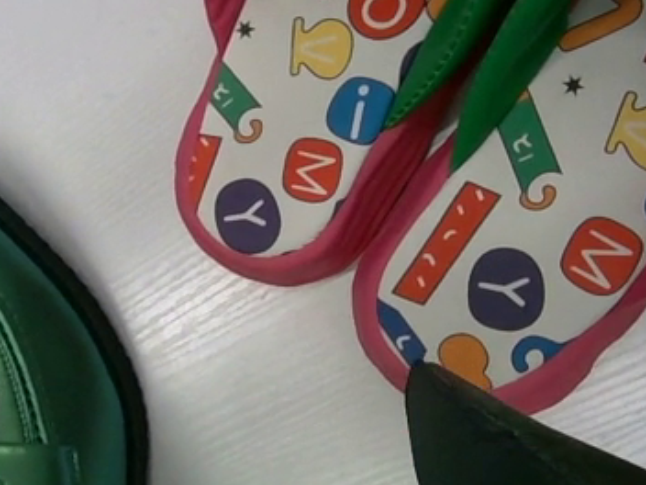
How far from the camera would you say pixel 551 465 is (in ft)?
0.30

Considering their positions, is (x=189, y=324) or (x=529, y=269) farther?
(x=189, y=324)

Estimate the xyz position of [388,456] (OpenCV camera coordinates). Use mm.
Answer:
(25, 84, 287)

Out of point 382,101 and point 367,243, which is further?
point 367,243

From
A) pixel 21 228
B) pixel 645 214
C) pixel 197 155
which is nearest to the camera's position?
pixel 645 214

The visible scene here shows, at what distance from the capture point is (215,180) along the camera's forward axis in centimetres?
26.2

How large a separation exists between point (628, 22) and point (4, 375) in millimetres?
246

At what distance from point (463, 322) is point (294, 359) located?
8.0 cm

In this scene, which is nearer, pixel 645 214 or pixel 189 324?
pixel 645 214

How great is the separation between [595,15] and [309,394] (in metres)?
0.17

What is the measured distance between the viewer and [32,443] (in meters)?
0.26

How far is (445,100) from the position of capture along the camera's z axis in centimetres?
24.9

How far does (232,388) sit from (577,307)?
0.453ft

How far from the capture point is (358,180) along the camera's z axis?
0.25 meters

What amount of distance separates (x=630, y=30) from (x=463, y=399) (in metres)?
0.17

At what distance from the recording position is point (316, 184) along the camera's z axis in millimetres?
255

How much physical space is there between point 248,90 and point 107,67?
3.46 inches

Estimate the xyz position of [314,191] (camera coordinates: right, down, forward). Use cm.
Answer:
(-0.3, -1.7, 25.5)

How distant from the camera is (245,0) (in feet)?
0.85

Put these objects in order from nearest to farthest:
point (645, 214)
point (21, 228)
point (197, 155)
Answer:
point (645, 214), point (197, 155), point (21, 228)

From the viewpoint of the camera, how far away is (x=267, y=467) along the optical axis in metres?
0.30

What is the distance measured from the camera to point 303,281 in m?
0.28

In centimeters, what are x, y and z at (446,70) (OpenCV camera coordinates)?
(3.7, -5.2, 23.1)
